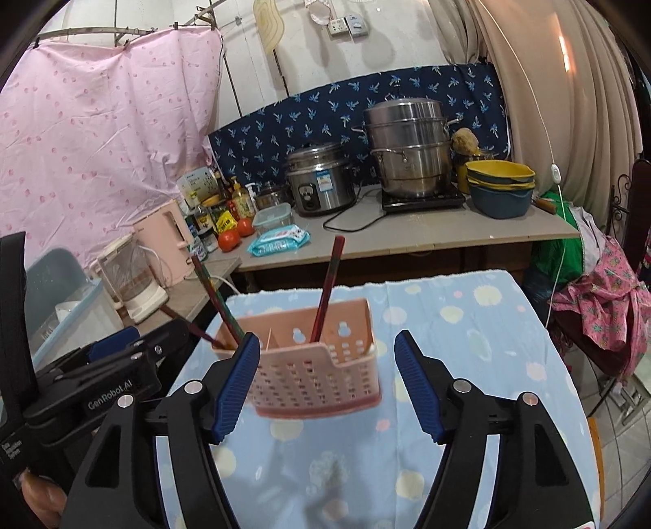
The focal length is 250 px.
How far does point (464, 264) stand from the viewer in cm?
72.7

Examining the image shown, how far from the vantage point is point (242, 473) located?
0.802ft

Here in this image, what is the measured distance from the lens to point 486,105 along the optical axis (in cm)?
70.2

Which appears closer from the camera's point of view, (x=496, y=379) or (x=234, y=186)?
(x=496, y=379)

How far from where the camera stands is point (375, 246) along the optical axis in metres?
0.64

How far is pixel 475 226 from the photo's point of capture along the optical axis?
61.1 centimetres

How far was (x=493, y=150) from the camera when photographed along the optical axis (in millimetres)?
772

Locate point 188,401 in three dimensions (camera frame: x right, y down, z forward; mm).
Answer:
(-46, 42, 66)

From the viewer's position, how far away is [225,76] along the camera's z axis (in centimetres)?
97.2

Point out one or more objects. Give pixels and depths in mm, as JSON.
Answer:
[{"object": "blue dotted cloth", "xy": [460, 326], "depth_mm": 383}, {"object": "pink perforated utensil holder", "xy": [322, 379], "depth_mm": 269}]

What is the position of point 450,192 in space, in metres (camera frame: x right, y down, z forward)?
(0.411, -0.273, 0.742)

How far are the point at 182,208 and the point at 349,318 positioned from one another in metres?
1.02

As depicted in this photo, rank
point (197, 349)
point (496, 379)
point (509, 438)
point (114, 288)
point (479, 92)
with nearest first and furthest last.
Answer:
point (509, 438) → point (496, 379) → point (197, 349) → point (114, 288) → point (479, 92)

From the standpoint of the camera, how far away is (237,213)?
3.529ft

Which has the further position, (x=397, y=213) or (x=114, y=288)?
(x=397, y=213)

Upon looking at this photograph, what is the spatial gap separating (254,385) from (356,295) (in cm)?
29.8

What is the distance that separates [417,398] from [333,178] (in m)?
0.87

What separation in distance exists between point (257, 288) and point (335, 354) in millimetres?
552
